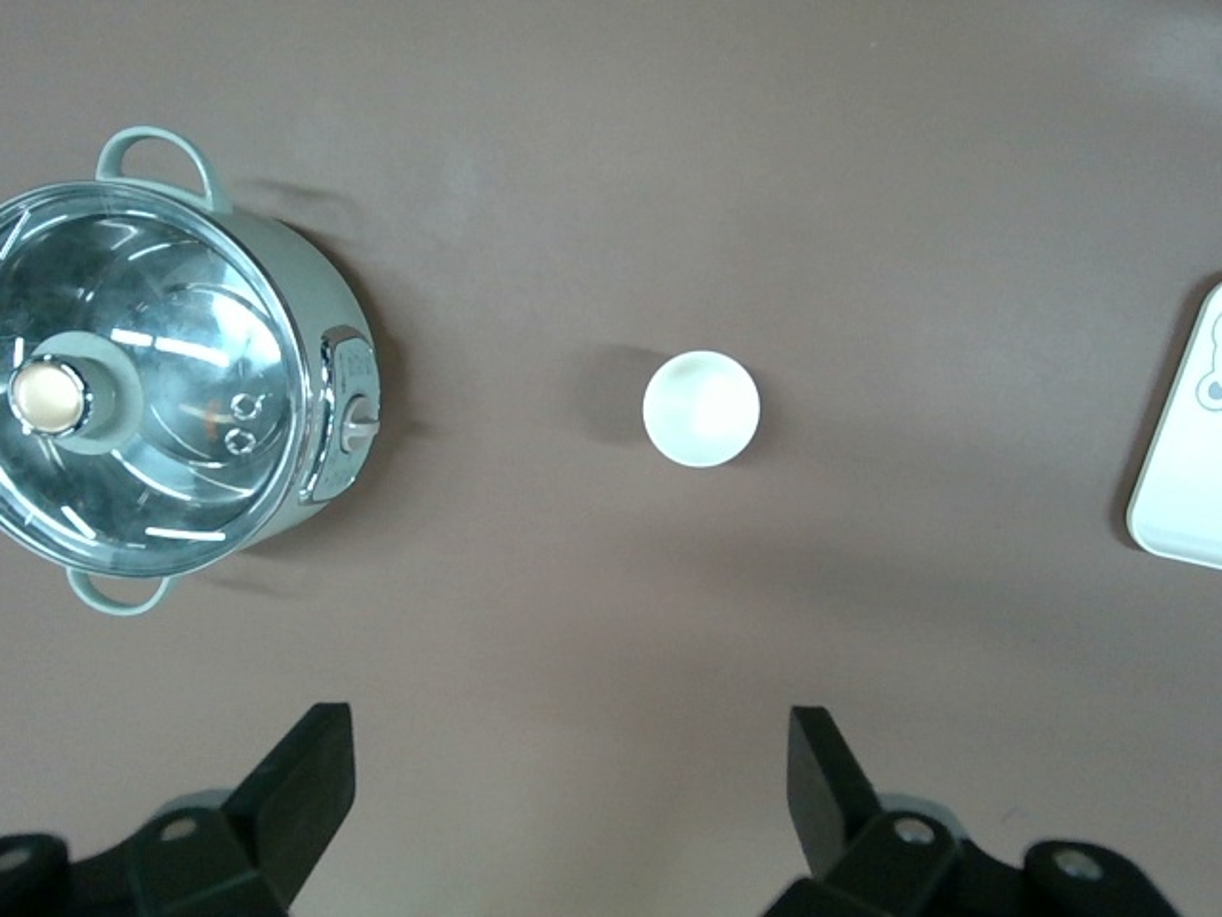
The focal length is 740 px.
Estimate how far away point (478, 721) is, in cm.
63.0
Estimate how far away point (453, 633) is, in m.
0.616
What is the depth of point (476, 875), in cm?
65.8
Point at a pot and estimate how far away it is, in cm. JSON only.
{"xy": [188, 381], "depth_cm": 51.4}
